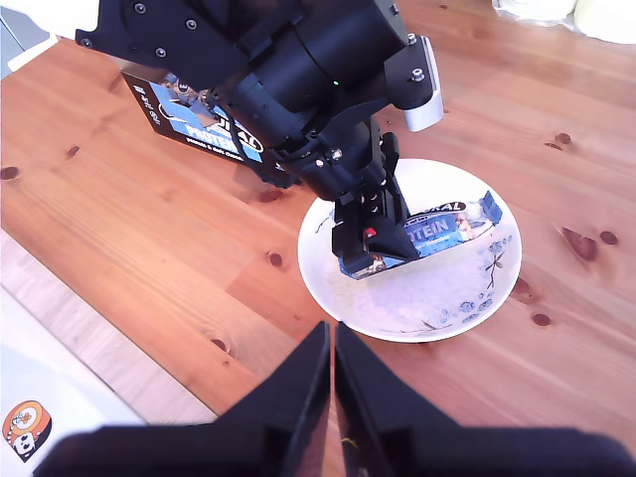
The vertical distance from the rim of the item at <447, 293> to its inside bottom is 0.03 m.
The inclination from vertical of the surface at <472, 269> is 83 deg.
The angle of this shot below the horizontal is 55 deg.
